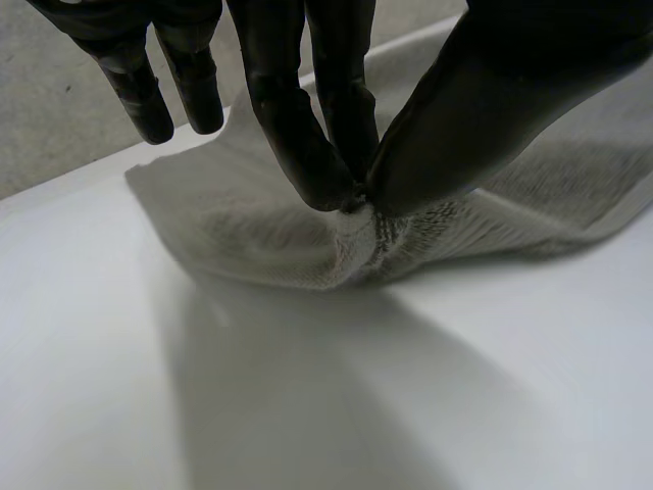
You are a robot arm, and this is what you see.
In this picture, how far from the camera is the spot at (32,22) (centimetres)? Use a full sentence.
From where the picture was taken, the spot at (32,22) is about 50.4 cm away.
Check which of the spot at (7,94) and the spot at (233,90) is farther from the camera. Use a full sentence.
Of the pair the spot at (7,94) and the spot at (233,90), the one farther out is the spot at (233,90).
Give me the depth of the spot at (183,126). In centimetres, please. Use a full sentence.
The distance between the lens and the spot at (183,126) is 63.0 cm.
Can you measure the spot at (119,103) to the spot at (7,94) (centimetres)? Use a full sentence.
Measured in 3D, the distance from the spot at (119,103) to the spot at (7,94) is 13.0 cm.
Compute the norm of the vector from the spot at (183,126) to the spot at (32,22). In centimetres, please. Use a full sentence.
Going straight from the spot at (183,126) to the spot at (32,22) covers 21.4 cm.
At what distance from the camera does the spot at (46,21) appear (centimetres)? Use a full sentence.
The spot at (46,21) is at a depth of 51.1 cm.
